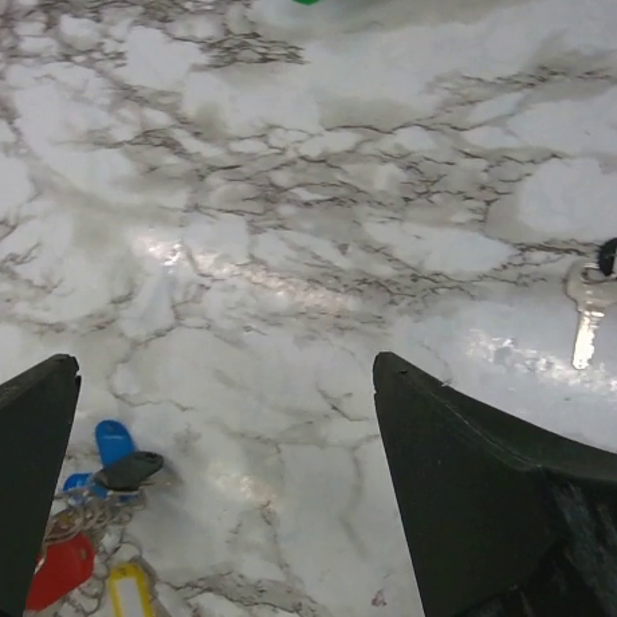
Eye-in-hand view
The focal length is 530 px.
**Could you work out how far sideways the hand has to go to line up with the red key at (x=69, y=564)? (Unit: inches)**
left 2.9

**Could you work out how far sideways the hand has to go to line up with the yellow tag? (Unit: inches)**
left 2.4

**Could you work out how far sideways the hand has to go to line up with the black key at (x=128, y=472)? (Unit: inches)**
left 2.1

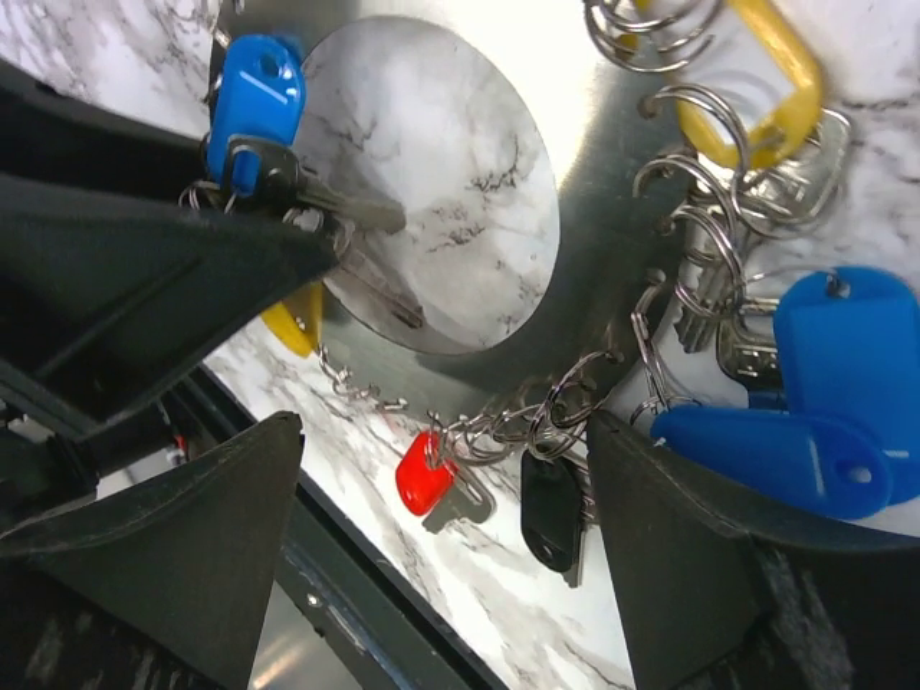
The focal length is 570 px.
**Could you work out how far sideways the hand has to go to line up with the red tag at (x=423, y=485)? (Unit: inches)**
left 0.4

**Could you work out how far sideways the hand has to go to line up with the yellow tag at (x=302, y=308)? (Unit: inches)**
left 1.9

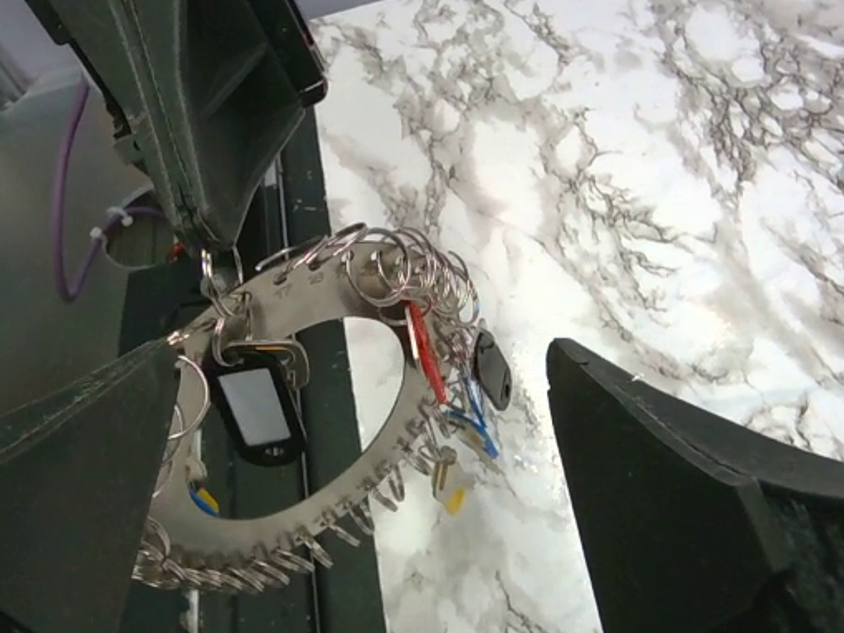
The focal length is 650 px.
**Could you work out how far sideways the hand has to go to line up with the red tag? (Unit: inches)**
right 0.7

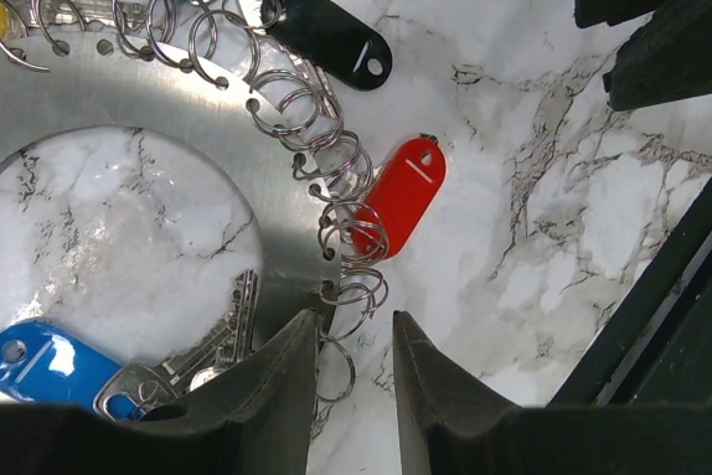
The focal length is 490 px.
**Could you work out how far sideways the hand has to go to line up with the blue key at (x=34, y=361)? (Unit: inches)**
left 3.7

